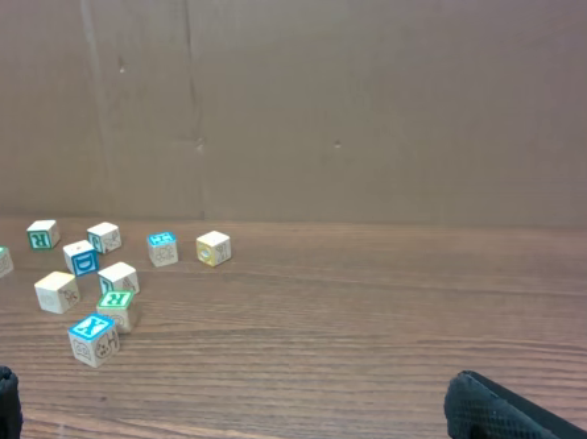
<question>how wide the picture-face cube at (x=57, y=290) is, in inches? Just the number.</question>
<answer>1.6</answer>
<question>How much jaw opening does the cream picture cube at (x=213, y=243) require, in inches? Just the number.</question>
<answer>1.6</answer>
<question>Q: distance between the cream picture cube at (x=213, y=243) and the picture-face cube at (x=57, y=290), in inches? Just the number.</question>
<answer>7.0</answer>
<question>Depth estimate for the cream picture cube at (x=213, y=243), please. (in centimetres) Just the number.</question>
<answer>51.4</answer>
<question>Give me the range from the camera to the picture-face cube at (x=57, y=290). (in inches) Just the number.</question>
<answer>17.1</answer>
